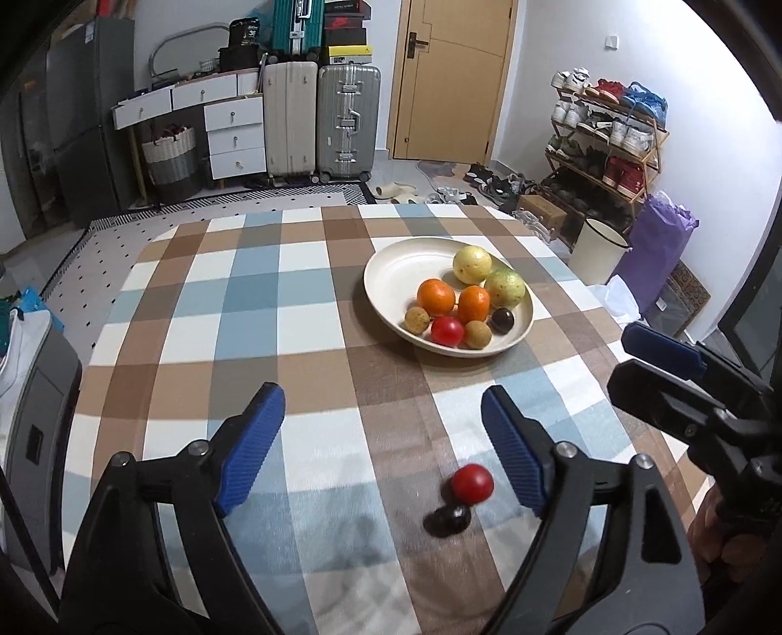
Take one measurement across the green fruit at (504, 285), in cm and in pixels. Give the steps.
True span ≈ 4.5 cm
Edges: (498, 269), (514, 307)
Apparent span = √((514 − 498)² + (307 − 269)²) = 41 px
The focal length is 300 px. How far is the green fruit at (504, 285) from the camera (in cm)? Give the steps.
Depth = focal length × true span ÷ apparent span = 300 × 4.5 ÷ 41 = 32.9 cm
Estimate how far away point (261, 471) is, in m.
0.188
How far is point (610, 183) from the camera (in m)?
1.057
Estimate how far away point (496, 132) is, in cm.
214.3
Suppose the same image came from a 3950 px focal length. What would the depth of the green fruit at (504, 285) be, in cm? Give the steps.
Depth = focal length × true span ÷ apparent span = 3950 × 4.5 ÷ 41 = 433.5 cm
